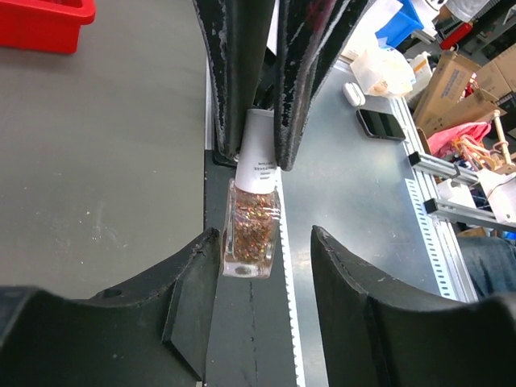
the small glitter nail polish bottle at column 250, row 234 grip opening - 2.0 cm
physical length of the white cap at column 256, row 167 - 3.1 cm
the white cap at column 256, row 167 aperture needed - 1.3 cm
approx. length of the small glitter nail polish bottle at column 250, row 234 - 6.7 cm
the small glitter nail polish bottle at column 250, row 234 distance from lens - 12.2 cm
